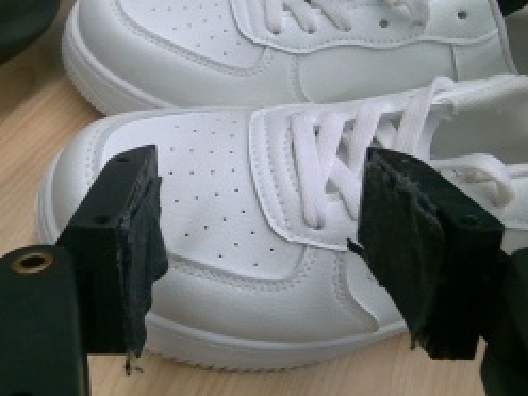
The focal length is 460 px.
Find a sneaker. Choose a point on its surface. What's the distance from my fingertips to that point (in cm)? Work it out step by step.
Where the fingertips would meet: pixel (256, 184), depth: about 11.2 cm
Sneaker: pixel (190, 37), depth: about 20.7 cm
Ahead = object depth - fingertip depth = 20.7 - 11.2 = 9.5 cm
Right of the fingertips: about -2.1 cm
Down from the fingertips: about -6.4 cm
Total distance = sqrt(ahead^2 + right^2 + down^2) = sqrt(9.5^2 + (-2.1)^2 + (-6.4)^2) = 11.6 cm
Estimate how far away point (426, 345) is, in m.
0.08
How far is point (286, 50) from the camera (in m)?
0.20
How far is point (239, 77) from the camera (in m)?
0.21
